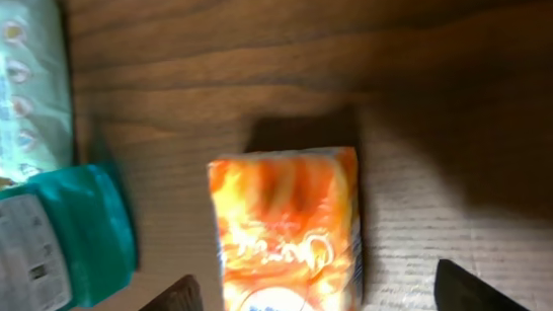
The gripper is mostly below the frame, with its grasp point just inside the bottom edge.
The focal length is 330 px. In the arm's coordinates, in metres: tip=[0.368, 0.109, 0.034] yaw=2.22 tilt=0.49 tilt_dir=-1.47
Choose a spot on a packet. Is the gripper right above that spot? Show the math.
Packet: pixel (288, 243)
Where the gripper would land: (328, 270)
Offset right in the picture ≈ -0.013 m
Offset up in the picture ≈ 0.009 m
Picture right, in the arm's axes = (cos(yaw), sin(yaw)) = (cos(2.22), sin(2.22)) = (-0.605, 0.797)
Picture up, in the arm's axes = (-sin(yaw), cos(yaw)) = (-0.797, -0.605)
Move = offset right × picture right + offset up × picture up = -0.013 × (-0.605, 0.797) + 0.009 × (-0.797, -0.605) = (0.001, -0.016) m
New position = tip + move = (0.368, 0.109) + (0.001, -0.016) = (0.369, 0.093) m
Length of the move = √(0.001² + (-0.016)²) = 0.016 m
Lined up (within 0.02 m)? 0.016 < 0.02, so yes
